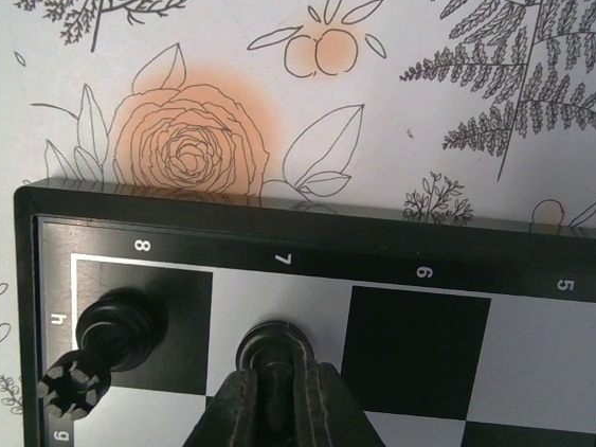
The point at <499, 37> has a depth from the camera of 10.8 centimeters.
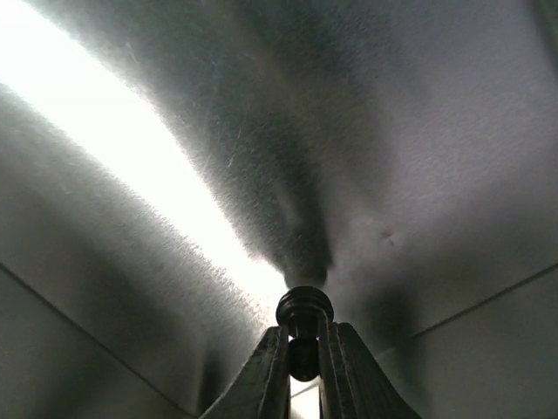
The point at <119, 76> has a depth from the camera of 9.3 centimeters.
